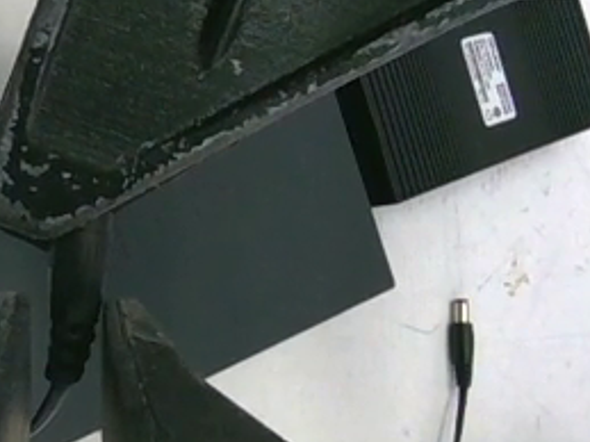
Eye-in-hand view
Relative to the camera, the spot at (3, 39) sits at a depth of 31 centimetres.
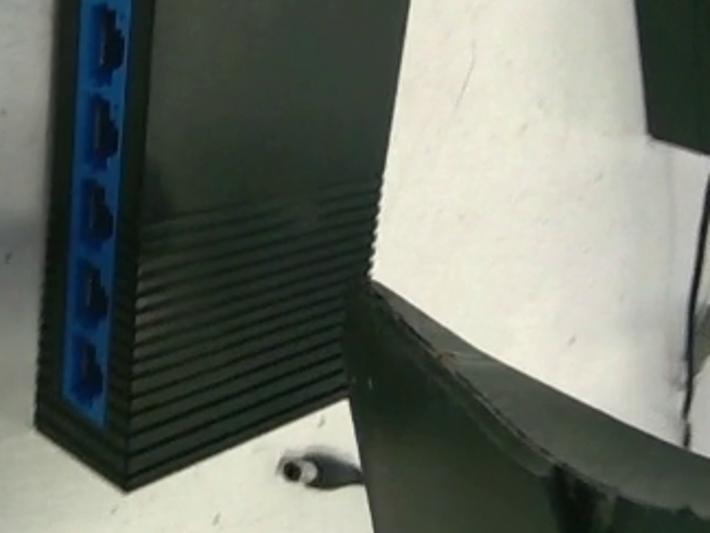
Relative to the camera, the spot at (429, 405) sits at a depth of 11 centimetres.
